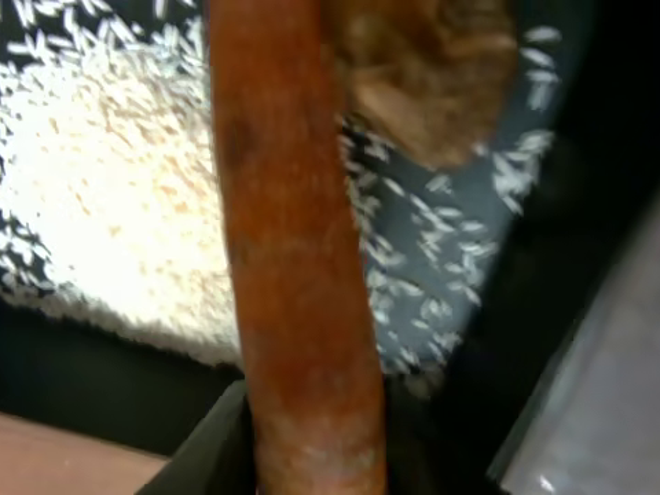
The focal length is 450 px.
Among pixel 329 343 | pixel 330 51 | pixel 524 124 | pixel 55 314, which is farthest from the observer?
pixel 55 314

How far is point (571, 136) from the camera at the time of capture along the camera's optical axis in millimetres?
116

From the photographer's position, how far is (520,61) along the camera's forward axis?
0.112 metres

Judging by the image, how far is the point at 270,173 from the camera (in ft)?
0.242

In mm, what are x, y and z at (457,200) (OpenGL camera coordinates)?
(37, 14, -131)

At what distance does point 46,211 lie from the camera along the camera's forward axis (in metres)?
0.154

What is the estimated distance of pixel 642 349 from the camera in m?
0.145

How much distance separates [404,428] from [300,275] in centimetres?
3.0

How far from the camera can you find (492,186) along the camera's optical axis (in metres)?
0.128

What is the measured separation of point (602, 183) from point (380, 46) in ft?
0.223

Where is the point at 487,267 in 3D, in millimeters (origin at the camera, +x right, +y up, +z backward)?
(49, -6, -141)

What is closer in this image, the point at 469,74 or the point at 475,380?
the point at 469,74

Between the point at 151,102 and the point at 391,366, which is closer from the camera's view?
the point at 151,102

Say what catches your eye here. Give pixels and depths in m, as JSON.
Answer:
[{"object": "rice", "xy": [87, 206], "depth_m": 0.150}, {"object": "carrot", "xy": [292, 261], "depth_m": 0.073}, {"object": "black tray", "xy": [4, 343], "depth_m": 0.172}]

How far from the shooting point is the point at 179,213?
14.6 centimetres

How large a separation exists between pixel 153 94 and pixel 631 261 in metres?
0.148

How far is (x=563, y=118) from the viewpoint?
0.382 feet

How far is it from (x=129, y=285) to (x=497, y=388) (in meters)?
0.132
